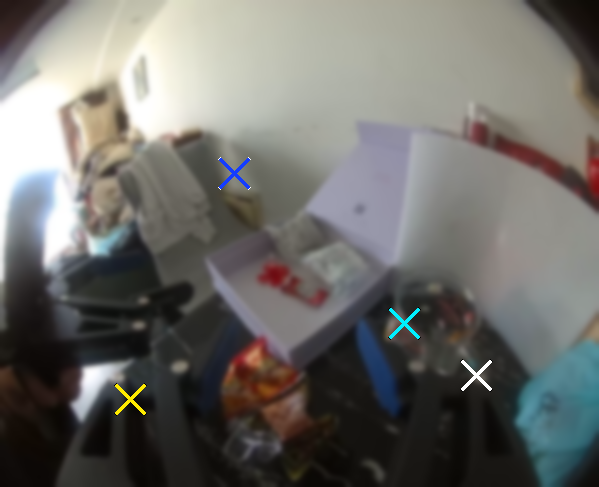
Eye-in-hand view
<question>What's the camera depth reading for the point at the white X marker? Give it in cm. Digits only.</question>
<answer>6.0</answer>
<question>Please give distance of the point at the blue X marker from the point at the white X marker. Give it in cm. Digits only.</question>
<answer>110.8</answer>
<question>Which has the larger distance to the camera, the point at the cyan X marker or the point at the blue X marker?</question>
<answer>point at the blue X marker</answer>
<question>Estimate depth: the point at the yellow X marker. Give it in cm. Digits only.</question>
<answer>5.2</answer>
